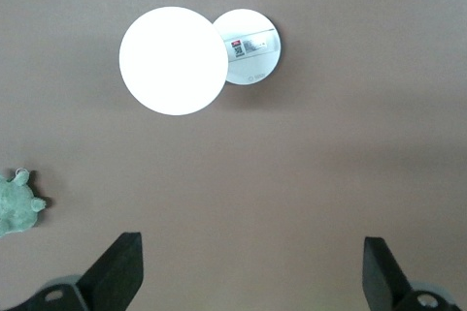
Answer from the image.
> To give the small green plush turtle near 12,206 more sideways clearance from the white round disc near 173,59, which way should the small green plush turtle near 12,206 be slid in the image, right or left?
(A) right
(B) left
B
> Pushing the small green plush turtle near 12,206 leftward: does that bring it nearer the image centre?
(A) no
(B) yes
A
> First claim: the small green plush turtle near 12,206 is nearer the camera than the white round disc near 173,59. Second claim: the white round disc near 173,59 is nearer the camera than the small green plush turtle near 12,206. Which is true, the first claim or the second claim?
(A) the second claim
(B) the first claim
A
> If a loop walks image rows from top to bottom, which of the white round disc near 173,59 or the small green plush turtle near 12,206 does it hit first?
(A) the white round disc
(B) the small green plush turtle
A
